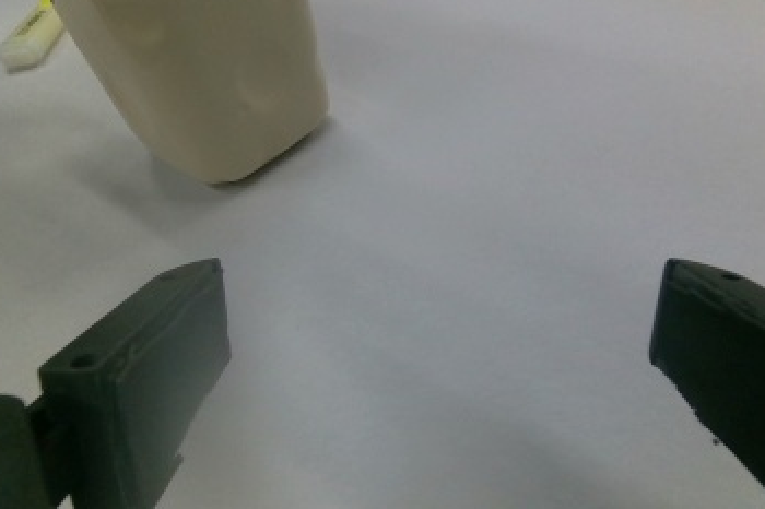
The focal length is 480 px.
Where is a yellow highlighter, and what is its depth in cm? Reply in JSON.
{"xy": [29, 38], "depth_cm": 32.7}
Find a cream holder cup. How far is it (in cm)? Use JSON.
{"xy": [204, 73], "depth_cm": 17.4}
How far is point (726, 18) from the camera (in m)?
0.276
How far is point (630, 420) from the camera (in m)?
0.133
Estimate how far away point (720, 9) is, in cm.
28.3
